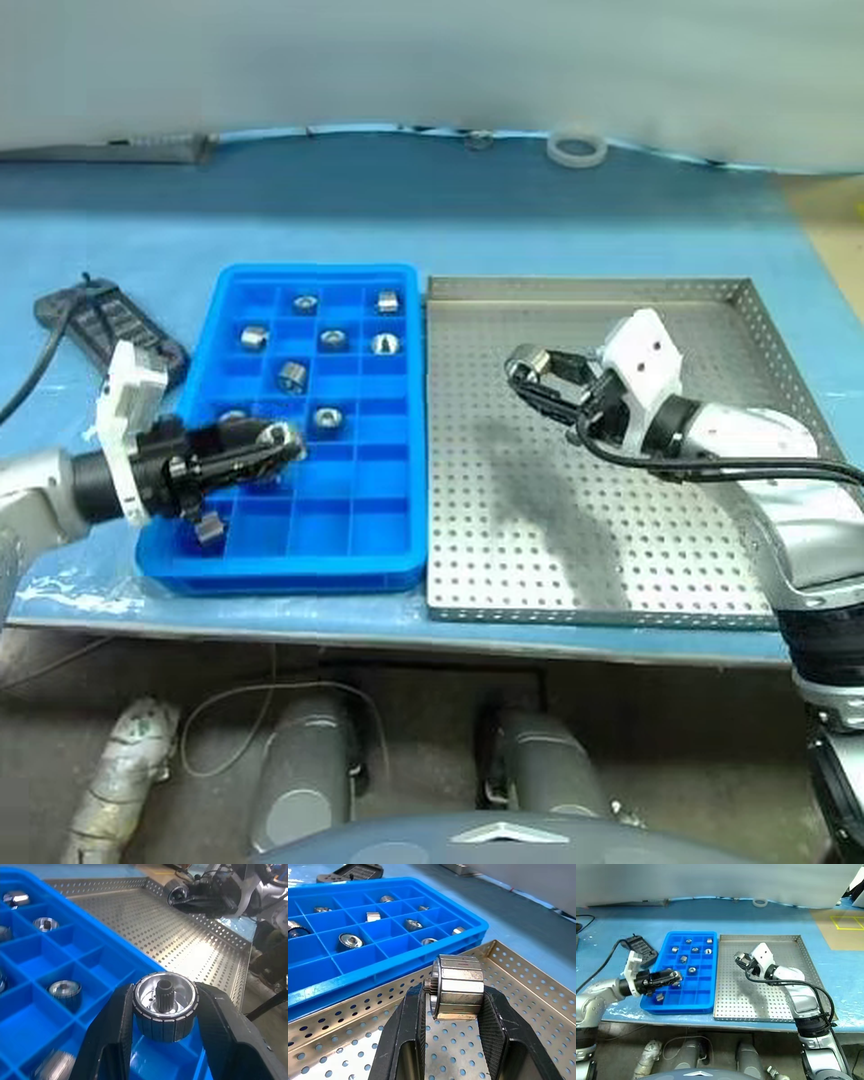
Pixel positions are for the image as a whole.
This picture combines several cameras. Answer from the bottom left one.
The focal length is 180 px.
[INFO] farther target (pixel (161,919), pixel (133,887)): pixel (133,887)
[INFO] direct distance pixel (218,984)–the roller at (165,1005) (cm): 30
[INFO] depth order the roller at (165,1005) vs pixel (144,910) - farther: pixel (144,910)
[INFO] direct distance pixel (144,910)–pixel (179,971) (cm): 22
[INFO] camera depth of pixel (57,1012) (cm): 16
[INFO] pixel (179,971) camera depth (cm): 33
